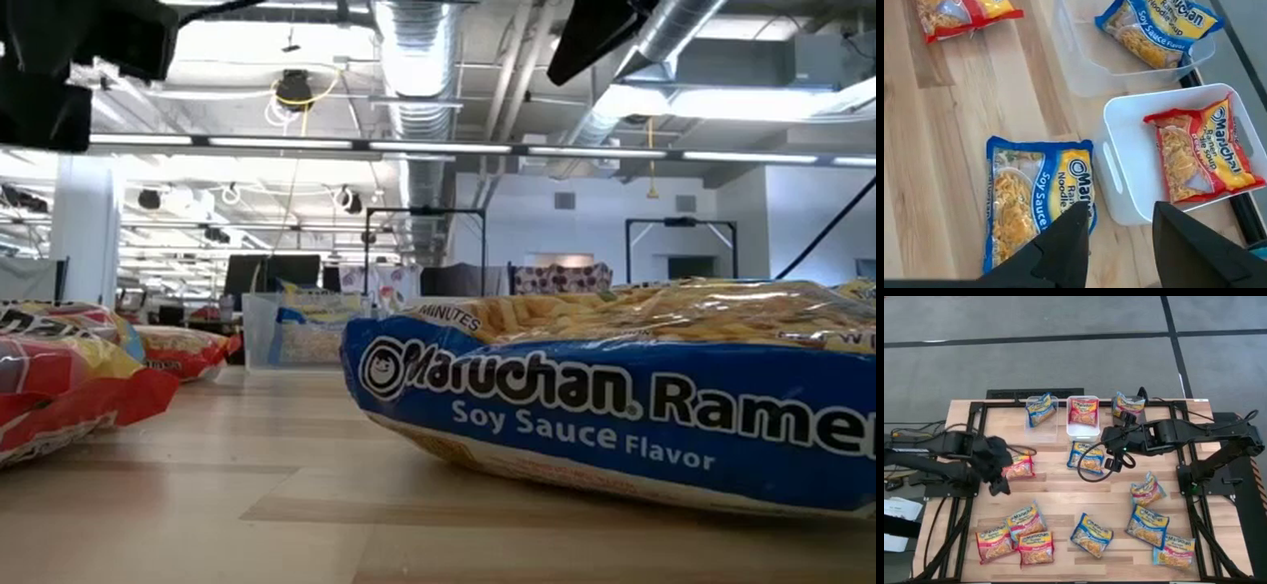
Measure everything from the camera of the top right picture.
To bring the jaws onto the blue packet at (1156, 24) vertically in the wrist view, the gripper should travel 7.6 cm up.
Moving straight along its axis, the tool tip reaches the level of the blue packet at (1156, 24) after 37.1 cm.
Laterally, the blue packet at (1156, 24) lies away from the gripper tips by 7.7 cm right.
